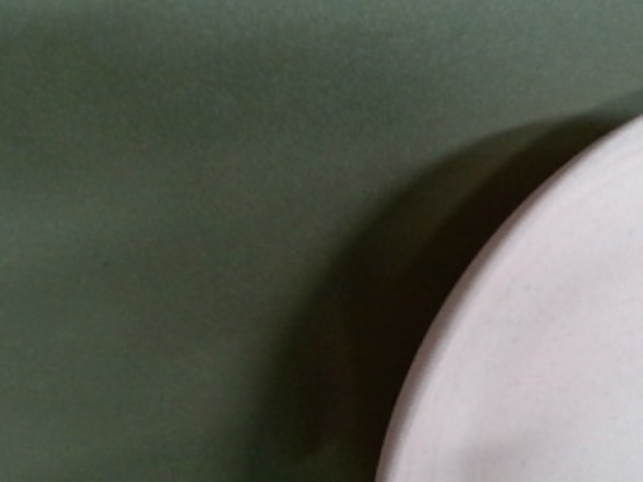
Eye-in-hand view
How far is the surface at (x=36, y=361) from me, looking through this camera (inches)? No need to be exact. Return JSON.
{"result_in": 6}
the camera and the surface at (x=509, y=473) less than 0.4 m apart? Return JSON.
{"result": true}
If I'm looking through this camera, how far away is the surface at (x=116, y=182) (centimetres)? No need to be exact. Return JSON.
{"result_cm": 14}
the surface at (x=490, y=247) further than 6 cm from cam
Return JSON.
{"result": true}
